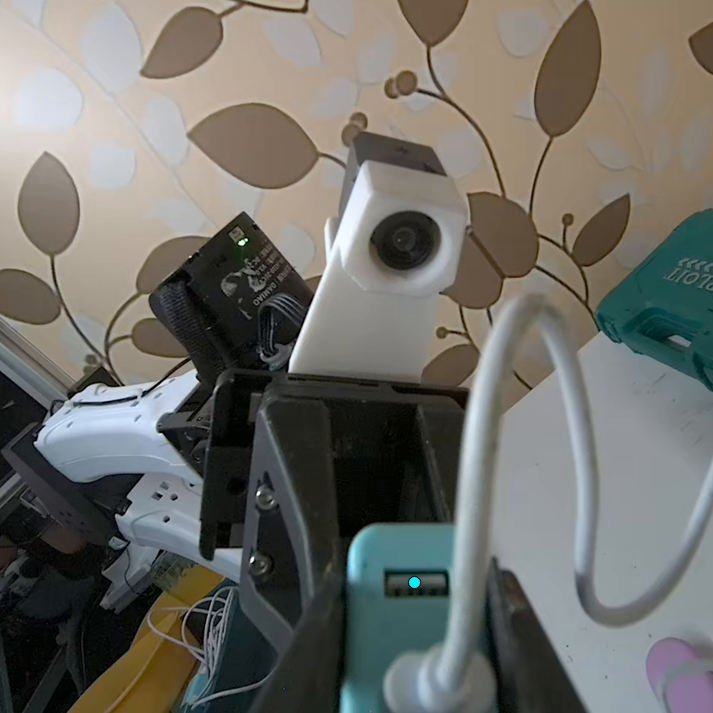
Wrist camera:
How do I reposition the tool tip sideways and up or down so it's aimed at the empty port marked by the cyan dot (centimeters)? right: 0.0 cm and up: 1.0 cm
